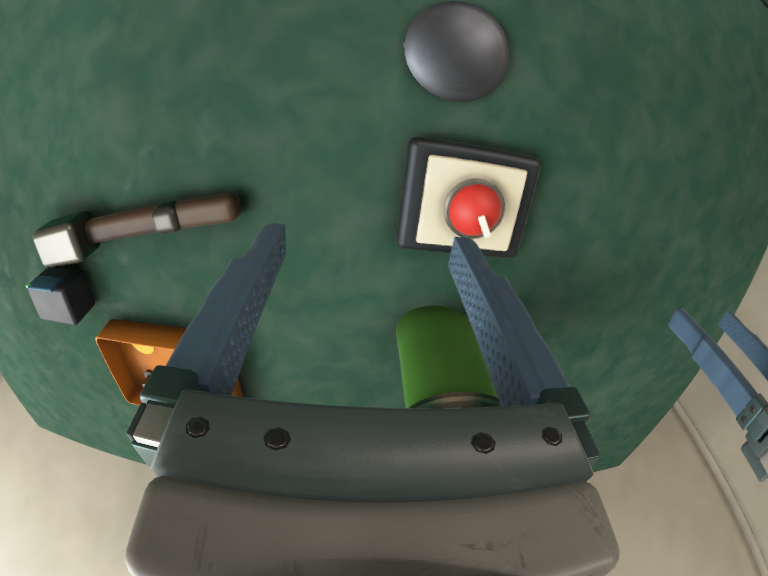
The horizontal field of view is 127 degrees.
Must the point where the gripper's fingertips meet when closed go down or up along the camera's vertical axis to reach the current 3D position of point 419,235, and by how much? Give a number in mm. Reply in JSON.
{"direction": "up", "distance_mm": 28}

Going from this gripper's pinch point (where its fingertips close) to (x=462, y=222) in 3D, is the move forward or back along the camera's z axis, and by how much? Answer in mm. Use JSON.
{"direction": "forward", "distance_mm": 127}

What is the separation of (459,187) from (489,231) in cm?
4.6

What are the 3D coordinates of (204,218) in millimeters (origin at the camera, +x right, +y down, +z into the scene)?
(-174, -67, 301)

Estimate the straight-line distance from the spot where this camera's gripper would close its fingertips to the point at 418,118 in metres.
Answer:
0.183

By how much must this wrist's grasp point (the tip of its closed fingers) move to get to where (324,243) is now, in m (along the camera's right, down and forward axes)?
(-0.054, -0.025, 0.184)

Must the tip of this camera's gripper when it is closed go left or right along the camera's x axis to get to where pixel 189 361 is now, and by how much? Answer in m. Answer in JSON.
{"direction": "left", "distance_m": 0.043}

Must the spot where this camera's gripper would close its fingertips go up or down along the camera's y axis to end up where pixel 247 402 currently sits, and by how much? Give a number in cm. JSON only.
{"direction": "down", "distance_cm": 4.3}

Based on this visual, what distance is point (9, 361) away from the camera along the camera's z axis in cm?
44.8

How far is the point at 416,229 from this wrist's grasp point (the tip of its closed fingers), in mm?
165

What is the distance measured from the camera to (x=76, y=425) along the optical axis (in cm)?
55.8

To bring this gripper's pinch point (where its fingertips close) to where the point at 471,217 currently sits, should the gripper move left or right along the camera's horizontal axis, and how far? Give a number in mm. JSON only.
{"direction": "right", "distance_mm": 82}

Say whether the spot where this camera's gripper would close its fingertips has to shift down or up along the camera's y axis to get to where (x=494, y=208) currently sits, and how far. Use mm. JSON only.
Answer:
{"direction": "up", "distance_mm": 48}

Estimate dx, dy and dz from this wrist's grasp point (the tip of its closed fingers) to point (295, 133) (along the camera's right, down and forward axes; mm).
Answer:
(-74, -120, 123)

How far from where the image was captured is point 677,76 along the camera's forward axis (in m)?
0.245

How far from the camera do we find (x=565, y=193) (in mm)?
329

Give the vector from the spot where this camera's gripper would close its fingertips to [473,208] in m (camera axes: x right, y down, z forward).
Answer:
(0.083, -0.047, 0.117)

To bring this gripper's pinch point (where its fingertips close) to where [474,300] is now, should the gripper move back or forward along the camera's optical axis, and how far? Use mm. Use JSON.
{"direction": "back", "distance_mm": 36}

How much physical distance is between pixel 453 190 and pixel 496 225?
0.054 meters

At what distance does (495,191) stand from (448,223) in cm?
5.2
